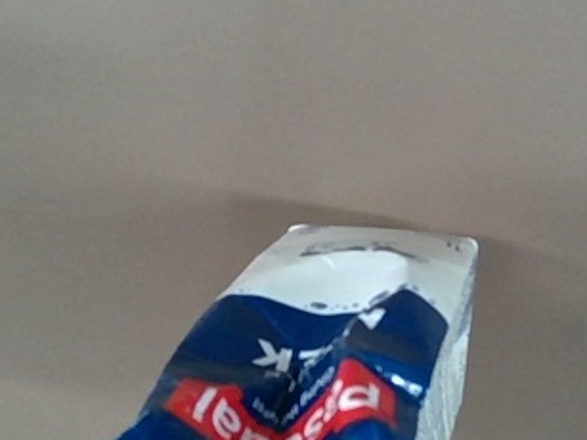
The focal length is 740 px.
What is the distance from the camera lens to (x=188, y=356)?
5.86 inches

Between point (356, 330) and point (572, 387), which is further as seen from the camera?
point (572, 387)

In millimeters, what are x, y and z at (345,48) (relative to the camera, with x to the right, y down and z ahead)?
(21, -69, 299)

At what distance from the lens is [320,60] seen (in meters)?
0.302

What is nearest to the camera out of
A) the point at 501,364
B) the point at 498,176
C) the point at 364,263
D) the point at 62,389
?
the point at 364,263

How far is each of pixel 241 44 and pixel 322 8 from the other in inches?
1.42

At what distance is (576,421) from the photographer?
0.327m

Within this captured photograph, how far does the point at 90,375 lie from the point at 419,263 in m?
0.203

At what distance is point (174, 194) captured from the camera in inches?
12.94

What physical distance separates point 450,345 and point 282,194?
0.462ft

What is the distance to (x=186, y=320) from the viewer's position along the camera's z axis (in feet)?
1.131

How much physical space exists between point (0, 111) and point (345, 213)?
6.18 inches

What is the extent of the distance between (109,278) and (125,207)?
0.116 feet

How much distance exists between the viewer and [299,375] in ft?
0.474

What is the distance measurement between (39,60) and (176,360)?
21.6 centimetres

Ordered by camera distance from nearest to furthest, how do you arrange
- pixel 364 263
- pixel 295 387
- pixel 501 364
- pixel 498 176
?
pixel 295 387, pixel 364 263, pixel 498 176, pixel 501 364

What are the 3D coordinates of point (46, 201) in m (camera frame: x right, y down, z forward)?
(-0.111, -0.008, 0.340)

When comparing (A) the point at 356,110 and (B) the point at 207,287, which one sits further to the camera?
(B) the point at 207,287

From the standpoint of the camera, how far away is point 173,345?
0.350m

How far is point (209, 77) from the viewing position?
312 mm

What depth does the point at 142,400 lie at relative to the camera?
0.361m

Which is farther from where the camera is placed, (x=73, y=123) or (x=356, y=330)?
(x=73, y=123)

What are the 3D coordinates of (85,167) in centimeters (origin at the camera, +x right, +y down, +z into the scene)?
(-9.1, -2.3, 33.2)
